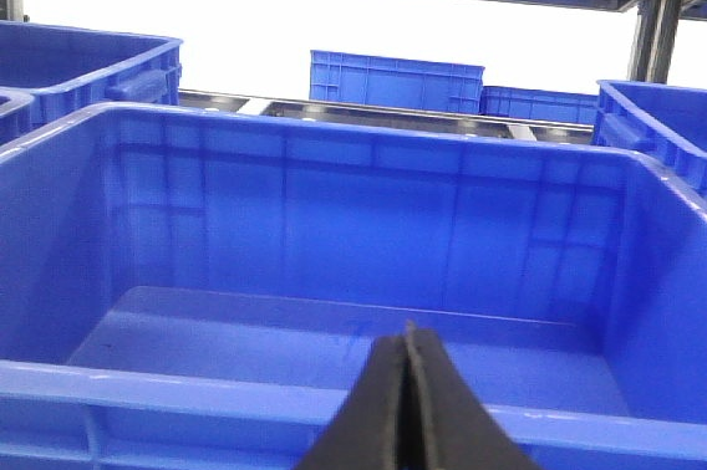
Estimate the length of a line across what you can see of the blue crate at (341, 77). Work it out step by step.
Actual size ≈ 42.1 cm
Opposite edges: (312, 74), (480, 90)
Size in the image = √((480 − 312)² + (90 − 74)²) = 169 px
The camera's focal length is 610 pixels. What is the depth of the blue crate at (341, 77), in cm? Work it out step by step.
Distance from the camera = focal length × actual size ÷ size in the image = 610 × 42.1 ÷ 169 = 152.0 cm
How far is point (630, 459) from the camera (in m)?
0.196
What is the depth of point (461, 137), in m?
0.479
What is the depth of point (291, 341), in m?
0.479
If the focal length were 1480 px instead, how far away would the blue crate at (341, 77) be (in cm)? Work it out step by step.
Distance from the camera = focal length × actual size ÷ size in the image = 1480 × 42.1 ÷ 169 = 368.7 cm
